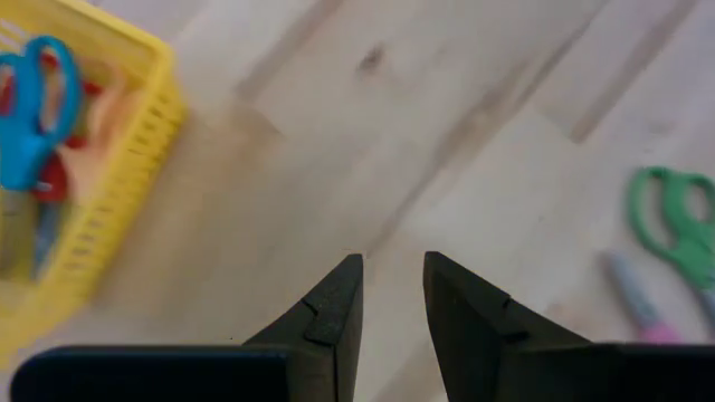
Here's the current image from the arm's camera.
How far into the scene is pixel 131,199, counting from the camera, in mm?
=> ~191 mm
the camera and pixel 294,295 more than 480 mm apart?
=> No
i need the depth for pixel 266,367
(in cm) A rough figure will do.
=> ~4 cm
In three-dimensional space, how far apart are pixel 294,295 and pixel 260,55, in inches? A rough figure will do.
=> ~6 in
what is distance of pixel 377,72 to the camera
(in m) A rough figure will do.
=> ~0.21 m
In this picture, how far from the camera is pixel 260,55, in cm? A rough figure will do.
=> ~21 cm
